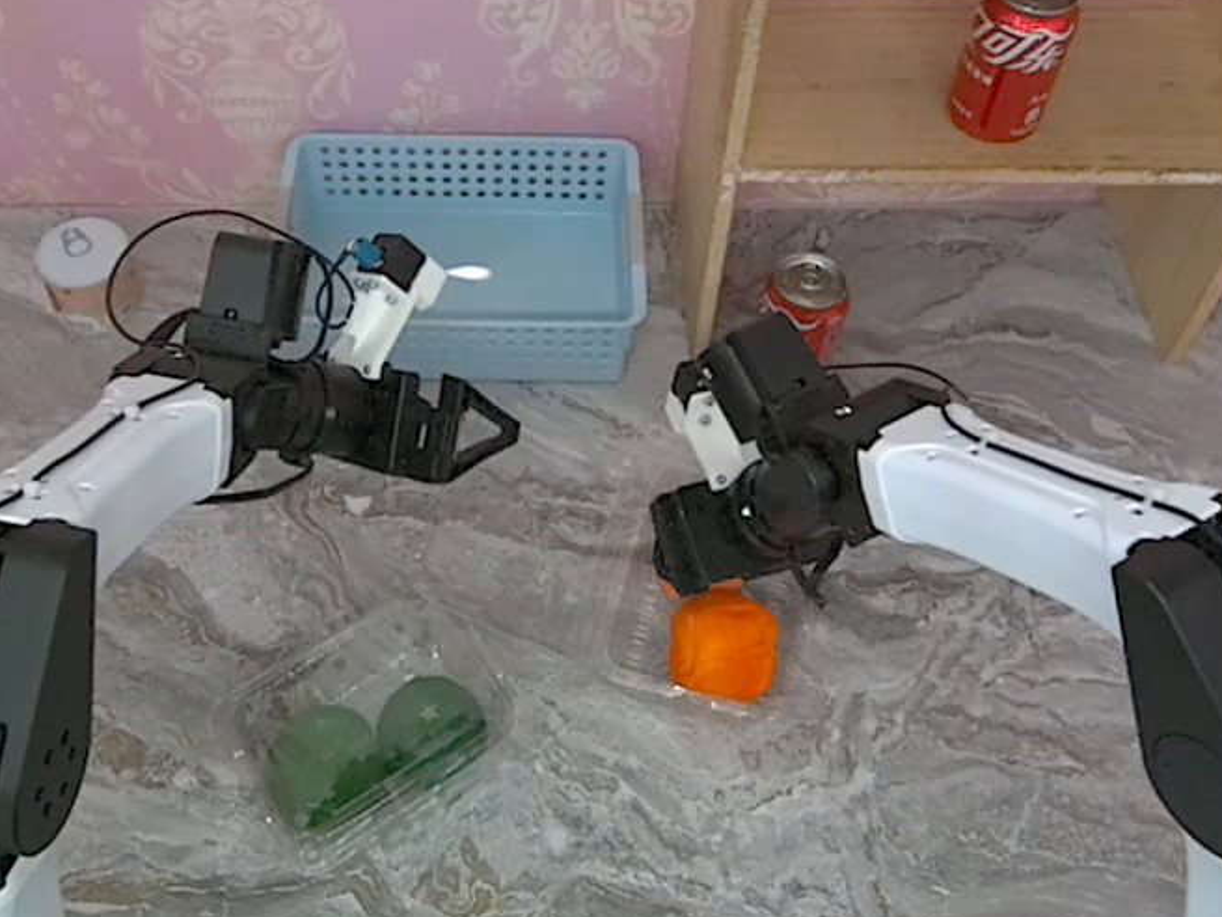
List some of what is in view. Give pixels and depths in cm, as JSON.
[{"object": "wooden two-tier shelf", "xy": [1196, 112], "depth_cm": 99.8}, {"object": "red cola can on shelf", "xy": [1003, 92], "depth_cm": 94.9}]
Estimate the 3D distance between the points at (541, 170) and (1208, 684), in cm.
77.3
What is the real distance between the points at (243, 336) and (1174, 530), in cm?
48.3
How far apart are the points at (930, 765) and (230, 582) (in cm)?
50.0
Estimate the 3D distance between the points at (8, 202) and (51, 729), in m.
0.838
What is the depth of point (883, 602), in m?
0.990
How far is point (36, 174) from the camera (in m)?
1.241
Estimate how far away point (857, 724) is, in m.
0.934
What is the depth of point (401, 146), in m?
1.188
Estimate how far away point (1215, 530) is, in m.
0.557
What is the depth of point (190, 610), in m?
0.987
